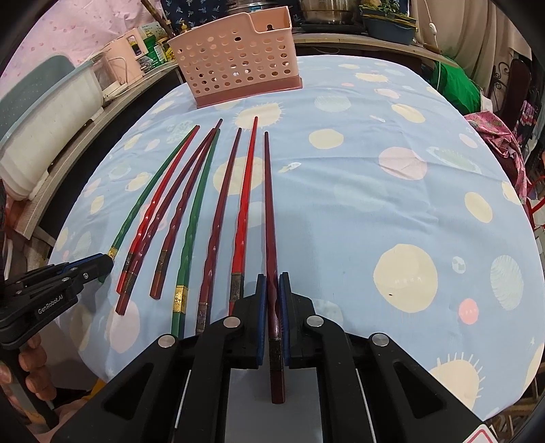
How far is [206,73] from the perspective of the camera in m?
0.253

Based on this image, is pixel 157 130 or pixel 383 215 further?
pixel 157 130

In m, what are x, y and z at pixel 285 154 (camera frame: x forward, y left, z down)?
(0.193, -0.011, -0.071)

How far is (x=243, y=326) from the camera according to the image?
0.077 m

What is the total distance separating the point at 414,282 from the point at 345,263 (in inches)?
1.93

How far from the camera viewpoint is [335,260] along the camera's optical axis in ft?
0.426

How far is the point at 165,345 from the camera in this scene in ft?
0.201

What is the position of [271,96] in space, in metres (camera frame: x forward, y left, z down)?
(0.268, 0.004, -0.196)

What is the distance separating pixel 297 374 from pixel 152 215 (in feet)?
0.621

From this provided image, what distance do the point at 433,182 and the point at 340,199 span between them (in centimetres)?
9.2

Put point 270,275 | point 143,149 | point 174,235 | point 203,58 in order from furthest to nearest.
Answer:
point 143,149 > point 203,58 > point 174,235 > point 270,275

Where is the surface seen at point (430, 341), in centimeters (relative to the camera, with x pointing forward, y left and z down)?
(8.8, -9.4, 6.8)

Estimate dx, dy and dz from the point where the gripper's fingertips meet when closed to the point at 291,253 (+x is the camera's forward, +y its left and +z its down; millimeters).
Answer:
(10, -10, -21)

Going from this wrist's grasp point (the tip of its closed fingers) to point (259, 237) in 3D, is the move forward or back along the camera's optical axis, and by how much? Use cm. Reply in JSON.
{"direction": "forward", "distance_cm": 2.1}

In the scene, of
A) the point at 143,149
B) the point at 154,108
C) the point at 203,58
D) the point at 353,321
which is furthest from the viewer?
the point at 154,108

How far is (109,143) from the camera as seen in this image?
21.43 inches

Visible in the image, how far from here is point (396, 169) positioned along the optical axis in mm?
158

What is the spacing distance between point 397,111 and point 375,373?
0.918 feet

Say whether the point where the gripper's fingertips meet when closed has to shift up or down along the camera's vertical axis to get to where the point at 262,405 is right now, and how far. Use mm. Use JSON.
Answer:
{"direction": "down", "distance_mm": 64}

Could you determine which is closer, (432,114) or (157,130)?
(432,114)

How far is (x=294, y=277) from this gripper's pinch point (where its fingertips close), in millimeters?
14

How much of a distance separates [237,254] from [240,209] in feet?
0.128

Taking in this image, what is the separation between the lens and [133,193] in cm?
21.8

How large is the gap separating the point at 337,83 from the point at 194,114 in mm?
240

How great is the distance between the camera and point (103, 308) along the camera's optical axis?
0.142 metres

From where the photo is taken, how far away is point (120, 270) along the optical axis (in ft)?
0.528

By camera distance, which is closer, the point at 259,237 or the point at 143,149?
the point at 259,237
